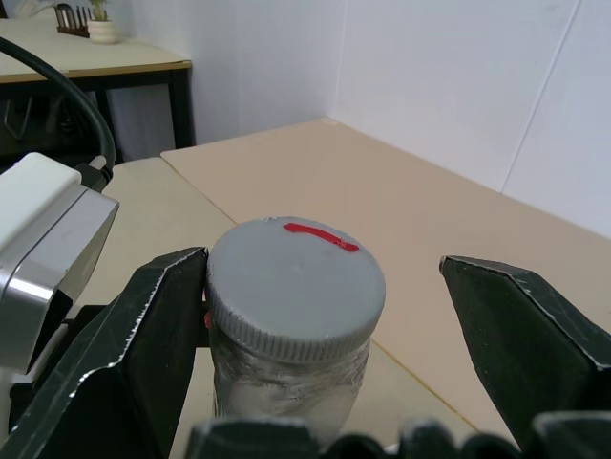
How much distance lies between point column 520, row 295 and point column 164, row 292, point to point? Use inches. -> roughly 2.6 inches
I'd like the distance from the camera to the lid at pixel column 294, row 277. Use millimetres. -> Around 87 millimetres.
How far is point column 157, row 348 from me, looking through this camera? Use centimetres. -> Estimated at 6.5 centimetres.
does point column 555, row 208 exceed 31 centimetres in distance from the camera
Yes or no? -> yes
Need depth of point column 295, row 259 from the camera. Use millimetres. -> Roughly 90 millimetres.
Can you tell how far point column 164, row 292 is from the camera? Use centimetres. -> 7.0 centimetres or so.
